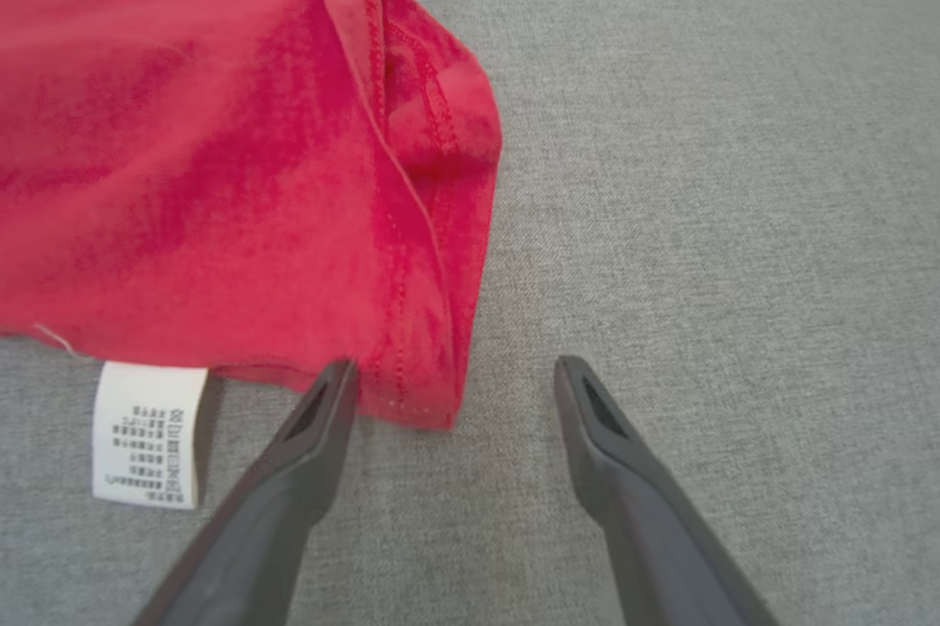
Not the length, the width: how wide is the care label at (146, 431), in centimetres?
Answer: 2.6cm
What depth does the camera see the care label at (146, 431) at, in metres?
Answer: 0.115m
